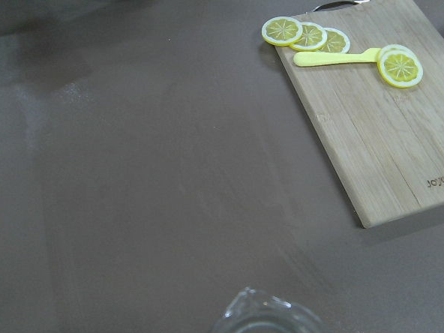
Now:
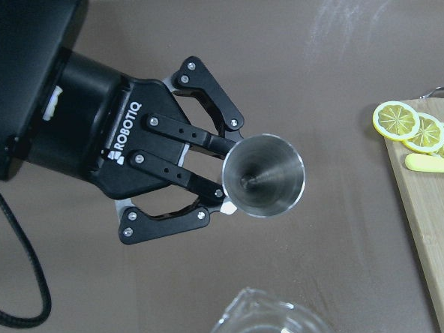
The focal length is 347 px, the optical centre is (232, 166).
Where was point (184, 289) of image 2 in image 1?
[92, 196]
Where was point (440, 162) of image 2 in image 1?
[325, 55]
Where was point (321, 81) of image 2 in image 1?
[215, 16]
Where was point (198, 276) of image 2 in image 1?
[106, 184]
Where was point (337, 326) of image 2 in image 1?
[247, 207]
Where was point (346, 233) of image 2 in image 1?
[248, 129]
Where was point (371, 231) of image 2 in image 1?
[272, 124]
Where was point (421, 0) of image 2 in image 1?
out of view
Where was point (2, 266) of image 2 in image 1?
out of view
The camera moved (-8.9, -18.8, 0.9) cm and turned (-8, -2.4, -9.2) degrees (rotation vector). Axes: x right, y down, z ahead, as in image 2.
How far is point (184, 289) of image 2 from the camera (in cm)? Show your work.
In image 1: (92, 196)
Lens distortion: small
With the camera's turn undone = (92, 196) rotated by (8, 2.4, 9.2) degrees = (109, 126)
Disparity in y = 126 - 289 = -163 px
Pixels from centre = 126 - 166 = -40 px
Depth = (focal length × move down - pixels from centre × move ahead) / disparity = (347 × (-18.8) - (-40) × 0.9) / (-163) = (-6523.6 - (-36)) / (-163) = -6487.6 / (-163) = 39.8 cm
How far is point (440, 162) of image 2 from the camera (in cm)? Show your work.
In image 1: (325, 55)
Lens distortion: small
With the camera's turn undone = (325, 55) rotated by (8, 2.4, 9.2) degrees = (368, 16)
Disparity in y = 16 - 162 = -146 px
Pixels from centre = 16 - 166 = -150 px
Depth = (focal length × move down - pixels from centre × move ahead) / disparity = (347 × (-18.8) - (-150) × 0.9) / (-146) = (-6523.6 - (-135)) / (-146) = -6388.6 / (-146) = 43.8 cm
